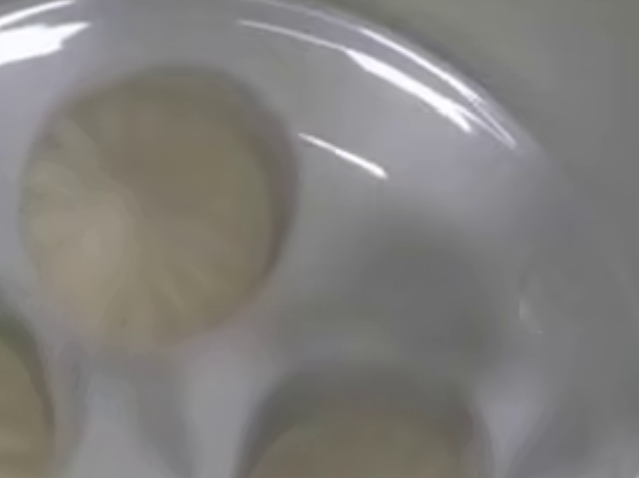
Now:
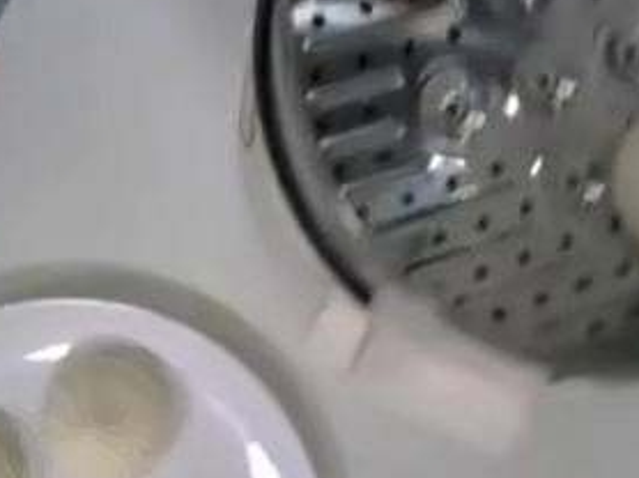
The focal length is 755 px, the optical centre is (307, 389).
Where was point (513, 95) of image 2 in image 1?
out of view
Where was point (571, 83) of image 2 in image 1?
out of view
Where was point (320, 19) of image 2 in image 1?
out of view
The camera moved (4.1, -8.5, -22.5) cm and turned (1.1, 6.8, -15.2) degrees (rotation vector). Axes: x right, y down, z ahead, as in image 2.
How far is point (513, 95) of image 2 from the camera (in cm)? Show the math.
Match in image 1: out of view, so can't triangulate
Depth ~ 36.9 cm
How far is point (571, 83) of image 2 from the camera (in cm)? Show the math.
Match in image 1: out of view, so can't triangulate
Depth ~ 37.3 cm
